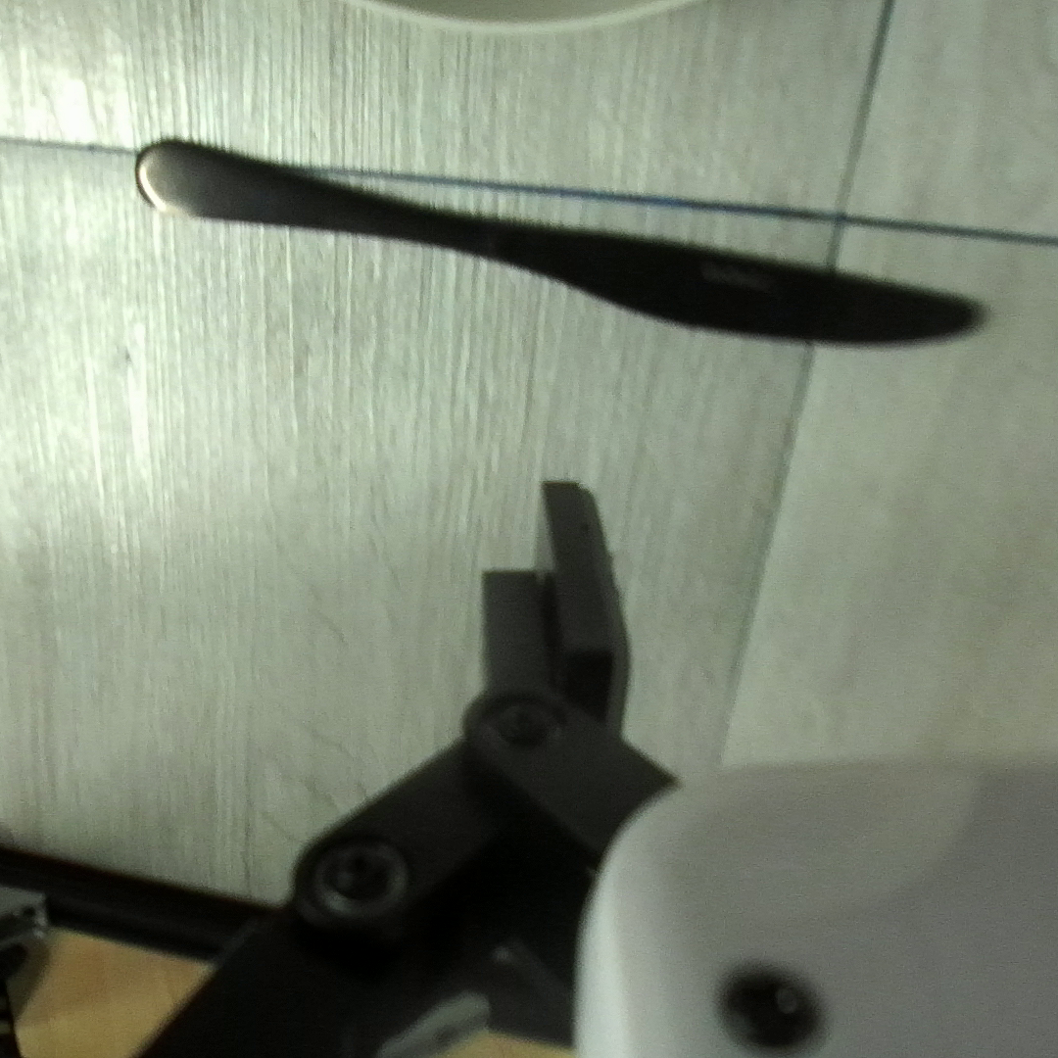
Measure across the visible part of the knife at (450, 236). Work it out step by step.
True size ≈ 24.0 cm
Opposite edges: (136, 174), (955, 337)
Size in the image = √((955 − 136)² + (337 − 174)²) = 835 px
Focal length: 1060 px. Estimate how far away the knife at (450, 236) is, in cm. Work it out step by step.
Distance from the camera = focal length × true size ÷ size in the image = 1060 × 24.0 ÷ 835 = 30.5 cm
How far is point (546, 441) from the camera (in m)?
0.33
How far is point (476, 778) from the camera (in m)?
0.11
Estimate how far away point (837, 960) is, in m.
0.07
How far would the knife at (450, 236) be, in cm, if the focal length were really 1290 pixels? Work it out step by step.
Distance from the camera = focal length × true size ÷ size in the image = 1290 × 24.0 ÷ 835 = 37.1 cm
